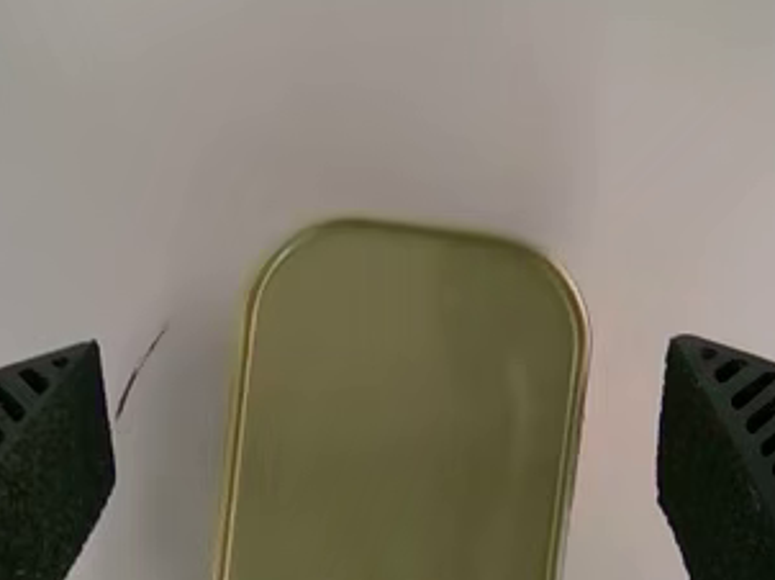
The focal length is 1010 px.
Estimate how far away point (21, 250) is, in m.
0.210
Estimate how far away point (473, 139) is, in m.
0.203
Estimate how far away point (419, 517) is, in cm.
20.5
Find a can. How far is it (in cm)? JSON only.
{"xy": [401, 527], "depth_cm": 20.5}
